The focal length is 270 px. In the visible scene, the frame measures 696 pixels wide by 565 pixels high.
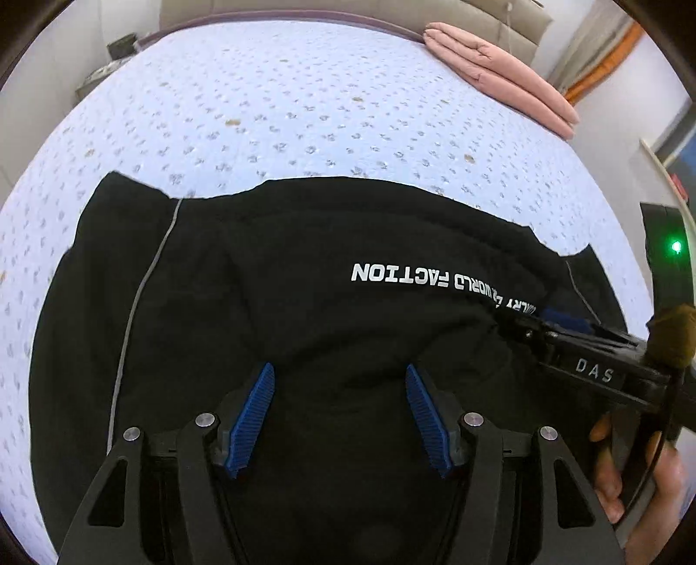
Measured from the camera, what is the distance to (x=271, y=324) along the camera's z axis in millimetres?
144

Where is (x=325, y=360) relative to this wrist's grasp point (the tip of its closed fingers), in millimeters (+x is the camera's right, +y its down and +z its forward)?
(-10, 0, 13)

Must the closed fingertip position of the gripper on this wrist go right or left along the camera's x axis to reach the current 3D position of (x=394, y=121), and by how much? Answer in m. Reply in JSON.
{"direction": "right", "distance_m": 0.075}

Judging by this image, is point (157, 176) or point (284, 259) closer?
point (284, 259)

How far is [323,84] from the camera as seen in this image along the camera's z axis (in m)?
0.342

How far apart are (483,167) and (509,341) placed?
0.946 feet

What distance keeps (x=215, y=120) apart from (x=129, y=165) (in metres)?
0.121

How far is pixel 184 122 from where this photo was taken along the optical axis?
24.8 centimetres

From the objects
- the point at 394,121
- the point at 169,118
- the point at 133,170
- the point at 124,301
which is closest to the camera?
the point at 124,301

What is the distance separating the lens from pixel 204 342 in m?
0.140

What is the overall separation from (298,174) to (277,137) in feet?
0.234

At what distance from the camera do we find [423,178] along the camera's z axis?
11.01 inches

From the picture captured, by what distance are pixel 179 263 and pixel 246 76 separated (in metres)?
0.398

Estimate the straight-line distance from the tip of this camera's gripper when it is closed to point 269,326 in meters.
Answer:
0.047

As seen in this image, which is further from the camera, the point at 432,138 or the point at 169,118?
the point at 432,138

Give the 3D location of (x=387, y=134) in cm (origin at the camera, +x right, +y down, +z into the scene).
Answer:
(5.7, -21.3, 30.5)

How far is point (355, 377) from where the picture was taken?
14.3 cm

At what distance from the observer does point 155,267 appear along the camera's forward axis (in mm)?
151

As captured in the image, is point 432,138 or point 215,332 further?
point 432,138

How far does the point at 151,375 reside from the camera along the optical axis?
0.404ft

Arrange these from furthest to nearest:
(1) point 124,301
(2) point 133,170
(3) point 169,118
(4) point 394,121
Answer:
1. (4) point 394,121
2. (3) point 169,118
3. (2) point 133,170
4. (1) point 124,301

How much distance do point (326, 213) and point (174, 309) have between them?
0.115 meters

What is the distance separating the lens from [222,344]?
14.2cm

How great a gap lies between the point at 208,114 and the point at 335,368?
0.348 meters

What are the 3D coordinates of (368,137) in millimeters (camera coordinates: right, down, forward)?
(31, -200, 293)

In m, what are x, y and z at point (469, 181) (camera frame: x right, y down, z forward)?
(0.165, -0.152, 0.303)
